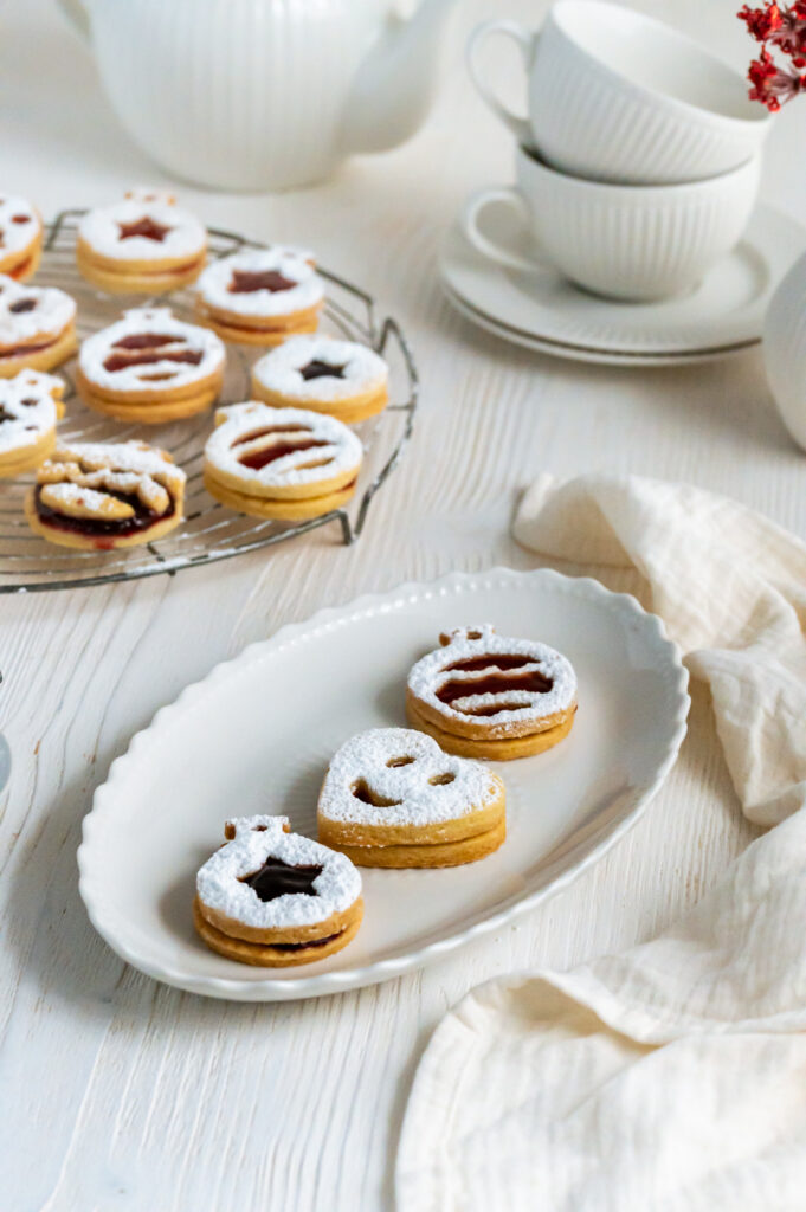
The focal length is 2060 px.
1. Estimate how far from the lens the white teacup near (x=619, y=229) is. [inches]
34.2 in.
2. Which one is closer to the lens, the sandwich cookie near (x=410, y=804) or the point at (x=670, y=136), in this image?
The nearer one is the sandwich cookie near (x=410, y=804).
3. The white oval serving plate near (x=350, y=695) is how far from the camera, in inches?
I'd estimate 27.5 in.
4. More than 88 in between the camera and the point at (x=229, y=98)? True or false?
False
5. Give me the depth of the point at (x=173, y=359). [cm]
Close to 83.4 cm.
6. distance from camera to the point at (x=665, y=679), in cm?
Its depth is about 69.3 cm.
